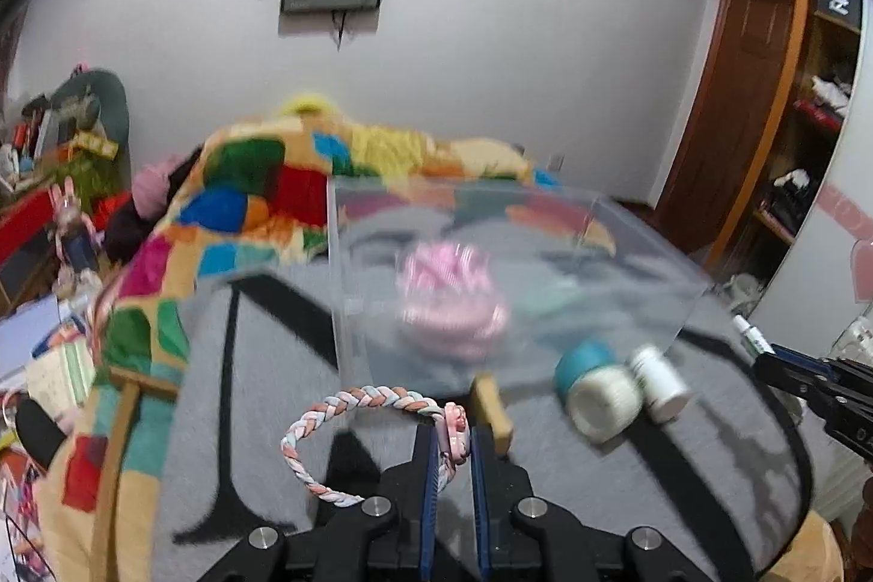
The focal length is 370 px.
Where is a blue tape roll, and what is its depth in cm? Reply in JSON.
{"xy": [591, 354], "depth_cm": 20.6}
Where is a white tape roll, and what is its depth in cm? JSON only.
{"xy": [605, 400], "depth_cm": 18.3}
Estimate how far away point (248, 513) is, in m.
0.141
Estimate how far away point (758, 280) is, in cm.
130.4
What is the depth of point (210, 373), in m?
0.195
